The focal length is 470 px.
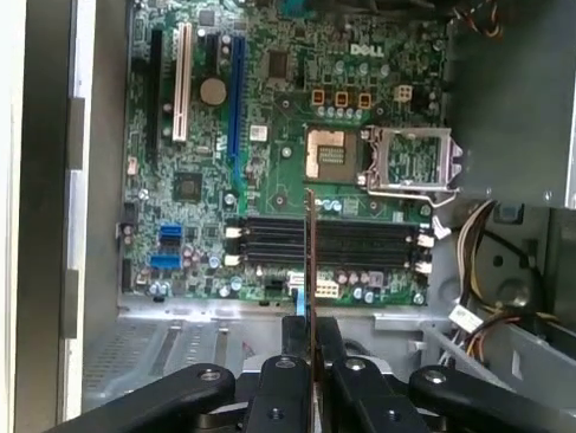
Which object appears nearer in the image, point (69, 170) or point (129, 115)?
point (69, 170)

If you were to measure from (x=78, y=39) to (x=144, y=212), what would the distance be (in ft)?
0.580

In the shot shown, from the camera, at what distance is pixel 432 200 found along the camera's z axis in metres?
0.382

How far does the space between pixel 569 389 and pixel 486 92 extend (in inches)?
7.72

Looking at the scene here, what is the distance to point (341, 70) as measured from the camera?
14.18 inches

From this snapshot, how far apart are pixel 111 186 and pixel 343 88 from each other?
0.191 m

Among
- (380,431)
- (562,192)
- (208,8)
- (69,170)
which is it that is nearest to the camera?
(380,431)

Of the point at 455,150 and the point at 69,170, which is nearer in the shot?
the point at 69,170

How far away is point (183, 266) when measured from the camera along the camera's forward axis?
14.37 inches

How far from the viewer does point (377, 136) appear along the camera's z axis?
1.201ft

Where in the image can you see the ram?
[310,252]

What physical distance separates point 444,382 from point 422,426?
2.4cm

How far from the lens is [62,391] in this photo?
0.213 meters

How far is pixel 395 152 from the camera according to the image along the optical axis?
1.228 ft

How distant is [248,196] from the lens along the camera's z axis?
367mm

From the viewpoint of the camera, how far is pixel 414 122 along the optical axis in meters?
0.373

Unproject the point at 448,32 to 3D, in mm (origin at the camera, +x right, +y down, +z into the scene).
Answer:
(129, -148, 374)

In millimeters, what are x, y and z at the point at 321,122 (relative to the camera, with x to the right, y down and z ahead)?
(26, -74, 366)
